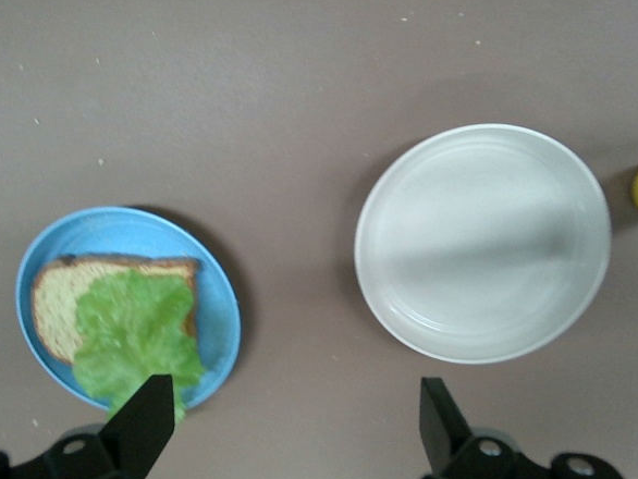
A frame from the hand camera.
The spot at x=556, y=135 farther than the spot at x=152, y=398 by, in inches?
Depth difference is 7.5 inches.
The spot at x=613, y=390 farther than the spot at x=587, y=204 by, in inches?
Depth difference is 2.3 inches.
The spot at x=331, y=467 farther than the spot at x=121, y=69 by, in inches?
Depth difference is 3.5 inches.
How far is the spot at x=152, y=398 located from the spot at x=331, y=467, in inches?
Just about 13.7 inches.
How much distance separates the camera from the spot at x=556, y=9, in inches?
It's 11.8 inches away.
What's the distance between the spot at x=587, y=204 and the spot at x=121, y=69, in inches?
Close to 15.1 inches.
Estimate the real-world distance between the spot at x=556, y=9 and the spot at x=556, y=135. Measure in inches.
My estimate is 3.6 inches.
